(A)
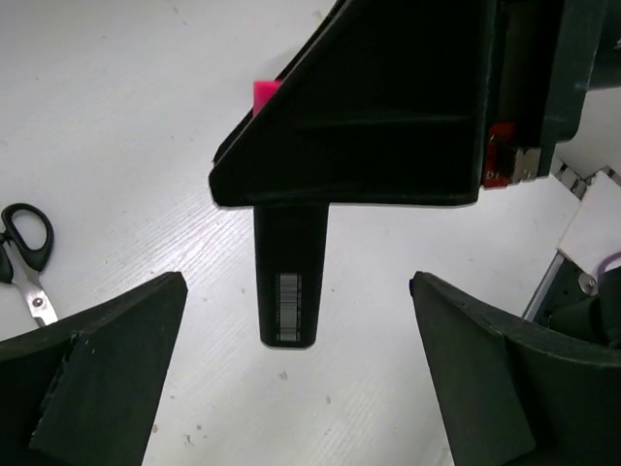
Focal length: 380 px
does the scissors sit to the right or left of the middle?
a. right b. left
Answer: b
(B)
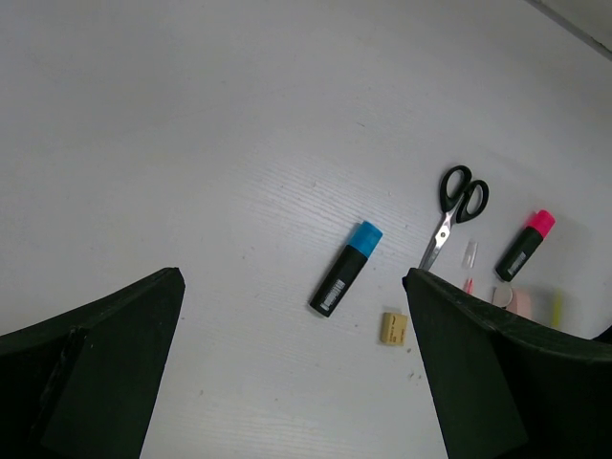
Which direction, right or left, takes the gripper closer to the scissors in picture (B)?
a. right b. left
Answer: a
